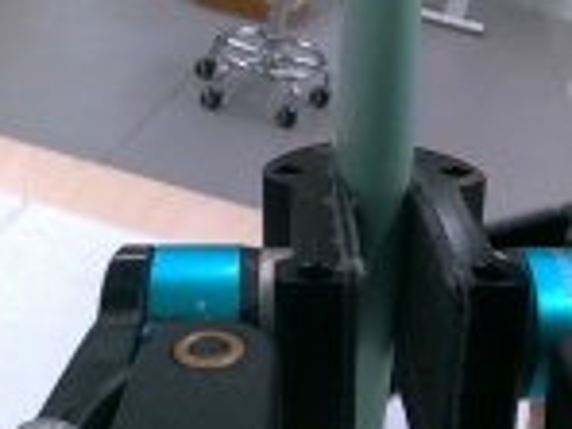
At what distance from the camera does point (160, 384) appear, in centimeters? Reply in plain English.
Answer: Seen from the camera, point (160, 384) lies at a depth of 6.7 centimeters.
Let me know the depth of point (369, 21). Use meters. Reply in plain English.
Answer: In this image, the depth of point (369, 21) is roughly 0.092 meters.
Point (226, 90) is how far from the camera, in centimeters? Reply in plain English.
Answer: The camera sees point (226, 90) at a depth of 234.6 centimeters.
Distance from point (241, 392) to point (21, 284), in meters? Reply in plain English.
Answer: The direct distance between point (21, 284) and point (241, 392) works out to 0.458 meters.
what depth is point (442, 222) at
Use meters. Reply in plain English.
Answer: In this image, the depth of point (442, 222) is roughly 0.092 meters.
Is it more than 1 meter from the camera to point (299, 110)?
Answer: yes
